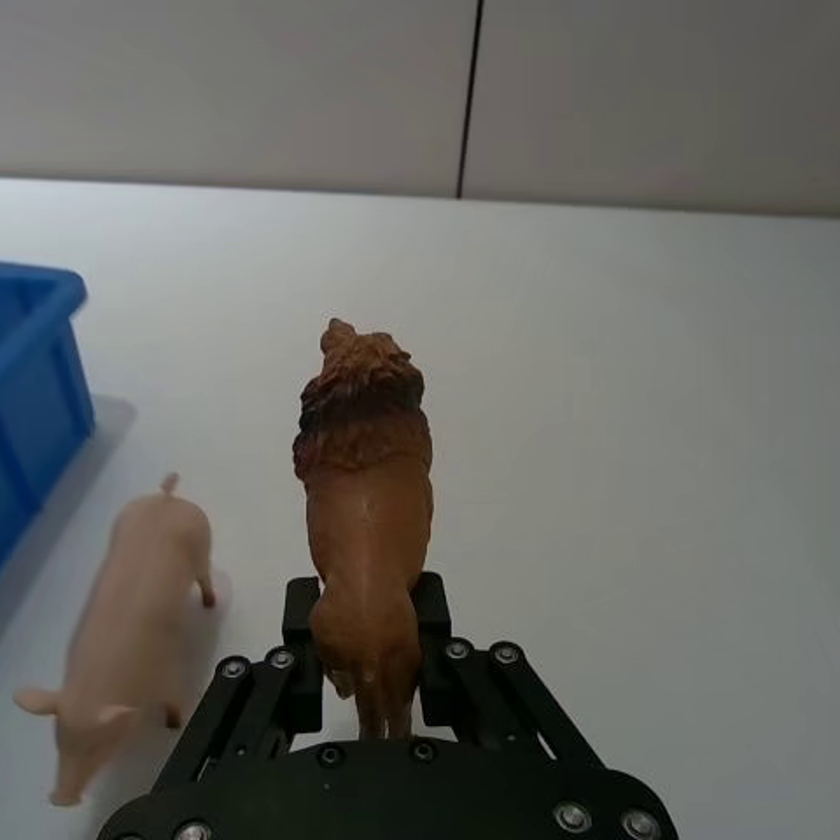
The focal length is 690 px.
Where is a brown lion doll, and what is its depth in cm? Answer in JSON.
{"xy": [361, 447], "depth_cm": 15.3}
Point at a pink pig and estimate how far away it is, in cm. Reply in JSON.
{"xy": [125, 651], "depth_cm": 18.1}
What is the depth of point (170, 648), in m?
0.194
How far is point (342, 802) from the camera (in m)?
0.101
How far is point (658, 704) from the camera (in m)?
0.220
